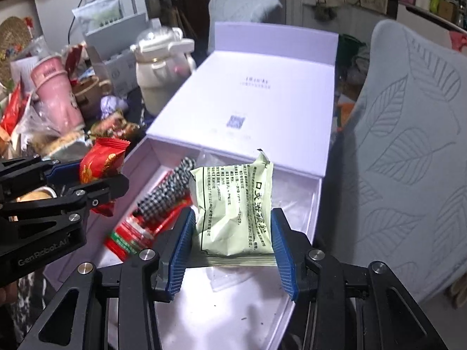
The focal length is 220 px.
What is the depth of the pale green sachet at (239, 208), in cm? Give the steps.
Actual size ~ 4.1 cm
Edge pixels: (198, 209), (271, 208)
Size in pixels = sqrt((271 - 198)**2 + (209 - 208)**2) = 73 px
Depth = focal length * actual size / size in pixels = 220 * 4.1 / 73 = 12.4 cm
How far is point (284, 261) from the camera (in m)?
0.083
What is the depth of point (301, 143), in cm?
22.5
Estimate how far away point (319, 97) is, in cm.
26.5
